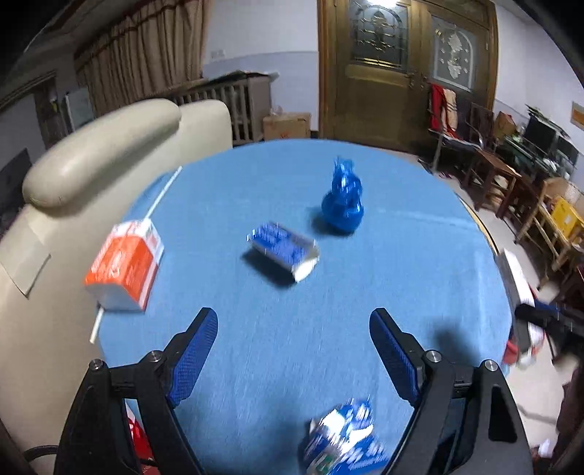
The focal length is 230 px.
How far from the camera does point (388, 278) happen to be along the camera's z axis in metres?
0.297

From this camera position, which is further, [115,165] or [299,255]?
[115,165]

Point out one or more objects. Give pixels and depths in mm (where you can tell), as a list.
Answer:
- bench (420, 256): 323 mm
- crumpled blue wrapper (343, 444)

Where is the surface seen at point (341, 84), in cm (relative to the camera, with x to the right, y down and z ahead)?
(55.7, -185.8, 194.0)

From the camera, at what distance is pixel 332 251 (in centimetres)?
33.7

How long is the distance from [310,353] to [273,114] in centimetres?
252.8

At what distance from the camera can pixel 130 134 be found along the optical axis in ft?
1.241

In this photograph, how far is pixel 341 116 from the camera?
223.5cm

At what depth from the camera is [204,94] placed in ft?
5.336

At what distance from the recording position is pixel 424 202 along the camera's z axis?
1.430 ft

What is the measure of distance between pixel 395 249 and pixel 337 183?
0.142 meters

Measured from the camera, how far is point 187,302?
0.276 meters

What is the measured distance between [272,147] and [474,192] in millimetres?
2182

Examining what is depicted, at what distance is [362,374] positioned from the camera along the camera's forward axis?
0.207 m

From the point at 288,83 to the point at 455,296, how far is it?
2.633 metres

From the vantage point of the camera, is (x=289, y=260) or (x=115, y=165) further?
(x=115, y=165)

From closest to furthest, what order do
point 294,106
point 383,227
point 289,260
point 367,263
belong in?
point 289,260, point 367,263, point 383,227, point 294,106

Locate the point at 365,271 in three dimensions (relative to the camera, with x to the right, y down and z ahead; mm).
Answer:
(105, 29, 308)
